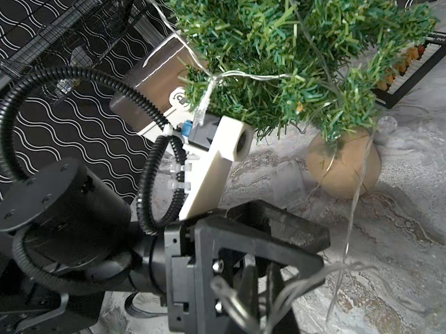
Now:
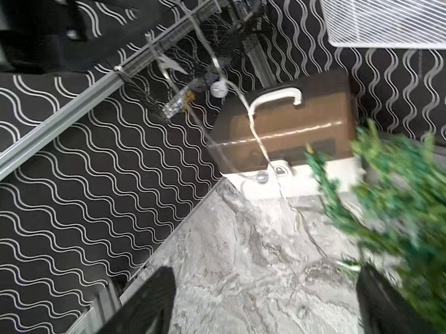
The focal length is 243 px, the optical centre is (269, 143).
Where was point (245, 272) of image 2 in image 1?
hidden
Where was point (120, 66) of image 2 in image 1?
[3, 62]
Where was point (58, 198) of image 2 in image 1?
out of view
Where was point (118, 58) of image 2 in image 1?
[0, 58]
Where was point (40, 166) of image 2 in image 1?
out of view
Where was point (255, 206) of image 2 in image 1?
hidden
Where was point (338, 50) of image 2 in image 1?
out of view
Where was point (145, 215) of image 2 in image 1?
hidden
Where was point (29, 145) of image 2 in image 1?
out of view
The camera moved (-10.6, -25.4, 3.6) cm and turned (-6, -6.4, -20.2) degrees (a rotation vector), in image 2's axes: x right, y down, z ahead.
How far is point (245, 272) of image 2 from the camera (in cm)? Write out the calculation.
Match in image 1: hidden, so can't triangulate
Estimated depth ≈ 54.4 cm
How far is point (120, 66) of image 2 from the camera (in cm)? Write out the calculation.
Match in image 1: (3, 62)
Lens distortion: small, but non-square pixels can throw off triangulation
Estimated depth ≈ 53.6 cm
